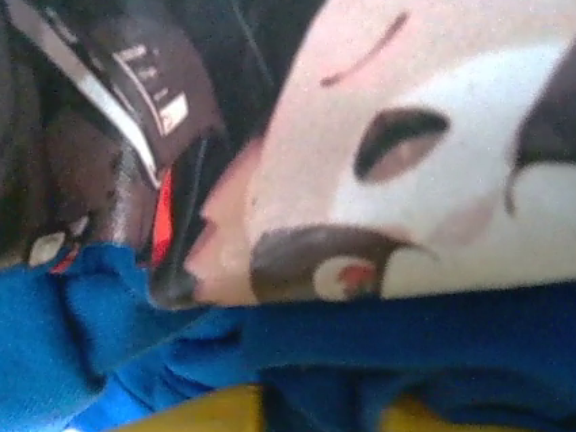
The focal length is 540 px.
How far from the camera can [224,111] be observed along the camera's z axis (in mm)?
72

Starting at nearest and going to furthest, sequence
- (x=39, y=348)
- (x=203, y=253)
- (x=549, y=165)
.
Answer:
(x=549, y=165) → (x=203, y=253) → (x=39, y=348)

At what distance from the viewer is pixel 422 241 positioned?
0.210 ft

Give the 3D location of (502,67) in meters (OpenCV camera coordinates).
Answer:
(0.023, -0.016, 0.055)

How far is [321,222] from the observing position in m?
0.069

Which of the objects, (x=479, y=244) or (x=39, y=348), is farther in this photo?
(x=39, y=348)

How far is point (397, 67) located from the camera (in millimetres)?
60

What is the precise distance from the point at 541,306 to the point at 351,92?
0.036m

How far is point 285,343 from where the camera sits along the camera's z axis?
87 millimetres

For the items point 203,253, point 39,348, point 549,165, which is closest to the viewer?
point 549,165

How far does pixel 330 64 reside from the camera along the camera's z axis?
6.3cm

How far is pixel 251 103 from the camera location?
0.229 ft

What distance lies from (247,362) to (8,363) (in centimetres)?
4.9

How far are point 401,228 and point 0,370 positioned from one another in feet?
0.287

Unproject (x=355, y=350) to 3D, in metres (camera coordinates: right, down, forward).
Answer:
(0.010, 0.020, 0.080)

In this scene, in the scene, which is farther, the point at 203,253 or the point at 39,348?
the point at 39,348

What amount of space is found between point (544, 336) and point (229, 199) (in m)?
0.045

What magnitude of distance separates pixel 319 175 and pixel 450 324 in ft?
0.091

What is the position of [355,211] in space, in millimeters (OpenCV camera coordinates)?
(9, -1, 67)

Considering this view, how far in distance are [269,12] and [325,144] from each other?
1.7cm

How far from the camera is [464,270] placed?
6.3 cm

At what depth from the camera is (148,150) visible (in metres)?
0.079

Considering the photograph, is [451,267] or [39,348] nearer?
[451,267]
